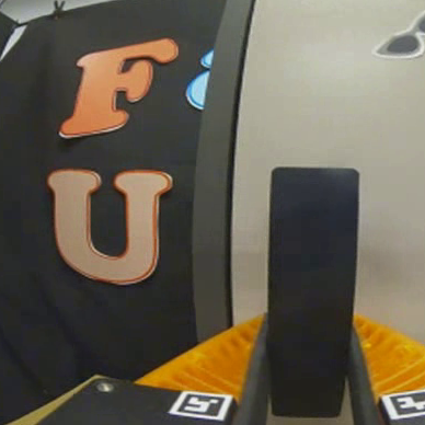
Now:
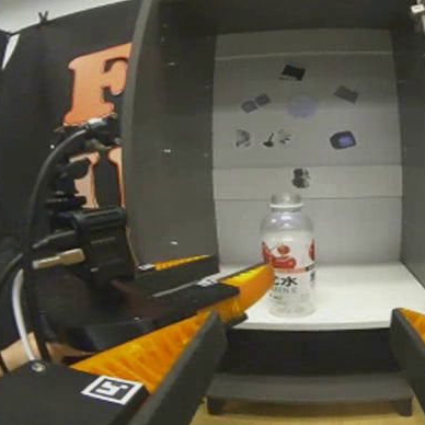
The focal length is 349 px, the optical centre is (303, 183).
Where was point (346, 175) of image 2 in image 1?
hidden
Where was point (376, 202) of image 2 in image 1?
hidden
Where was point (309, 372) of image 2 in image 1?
hidden
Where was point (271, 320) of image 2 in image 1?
hidden
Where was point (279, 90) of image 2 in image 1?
hidden
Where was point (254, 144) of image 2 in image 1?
hidden
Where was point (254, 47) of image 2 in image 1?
hidden
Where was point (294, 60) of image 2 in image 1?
hidden
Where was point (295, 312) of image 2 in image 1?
hidden
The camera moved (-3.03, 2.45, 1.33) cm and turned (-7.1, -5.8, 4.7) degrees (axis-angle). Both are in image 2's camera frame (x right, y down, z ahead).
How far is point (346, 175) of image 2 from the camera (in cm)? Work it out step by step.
Match in image 1: hidden, so can't triangulate
Depth by eye ≈ 75.2 cm
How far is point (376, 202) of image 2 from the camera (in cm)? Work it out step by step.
Match in image 1: hidden, so can't triangulate
Depth by eye ≈ 74.5 cm
